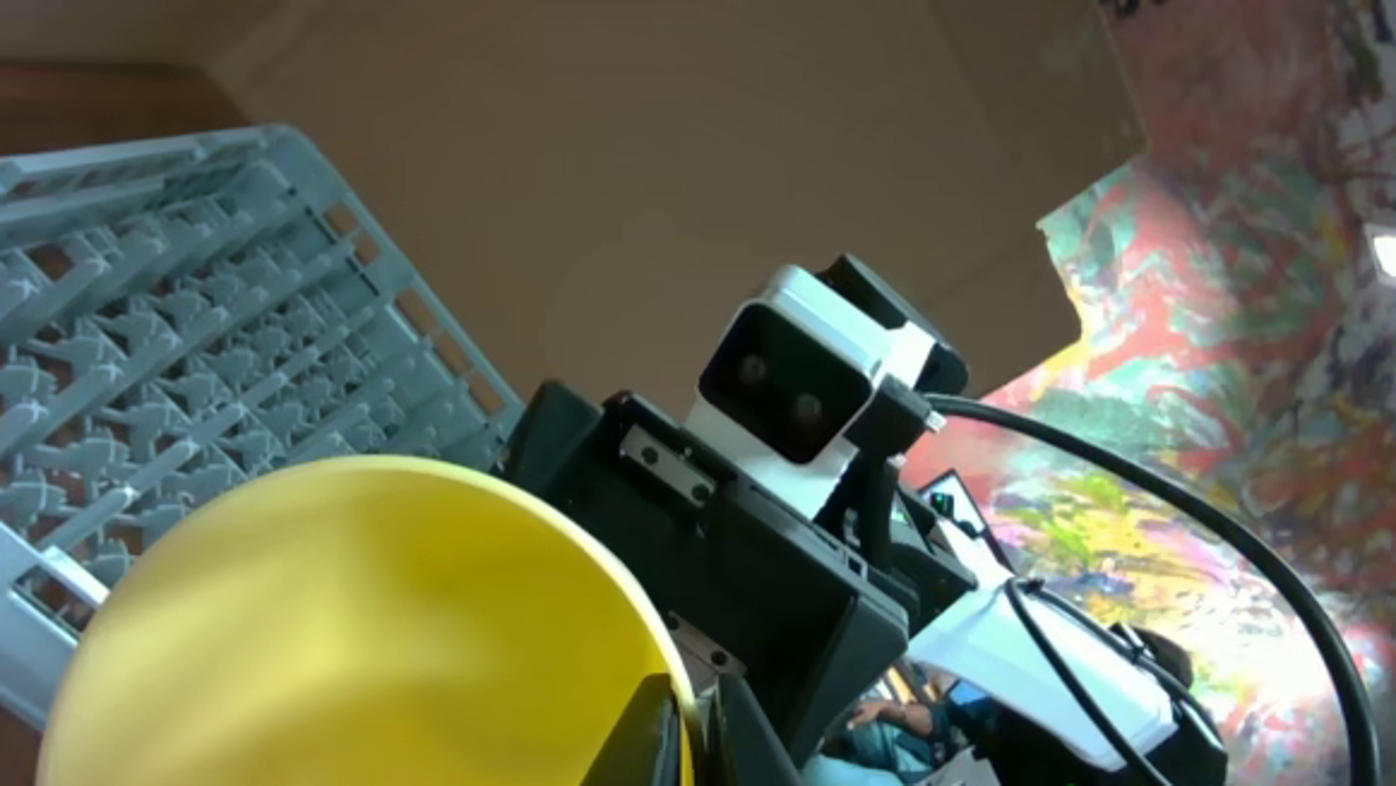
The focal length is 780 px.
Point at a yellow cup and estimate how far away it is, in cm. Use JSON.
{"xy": [376, 645], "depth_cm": 11.4}
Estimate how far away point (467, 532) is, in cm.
10.7
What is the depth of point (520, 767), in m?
0.12
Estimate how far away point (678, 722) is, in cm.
8.3
